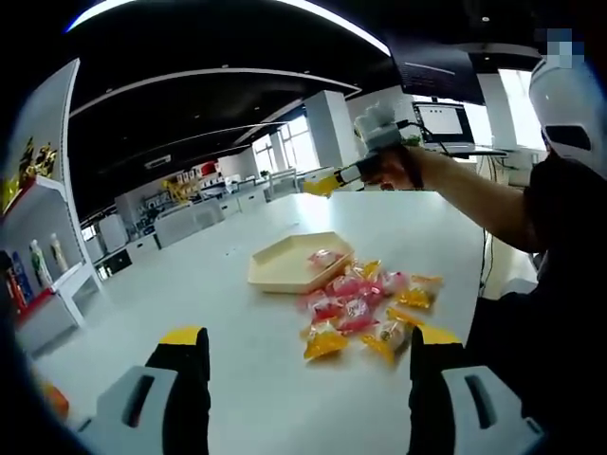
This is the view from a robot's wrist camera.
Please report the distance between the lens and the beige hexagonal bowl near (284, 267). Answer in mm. 400
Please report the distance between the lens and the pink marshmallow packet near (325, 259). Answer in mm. 357
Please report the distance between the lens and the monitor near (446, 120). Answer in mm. 703
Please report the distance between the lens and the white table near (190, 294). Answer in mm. 379
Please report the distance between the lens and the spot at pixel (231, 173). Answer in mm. 5834
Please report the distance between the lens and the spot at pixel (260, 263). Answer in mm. 423
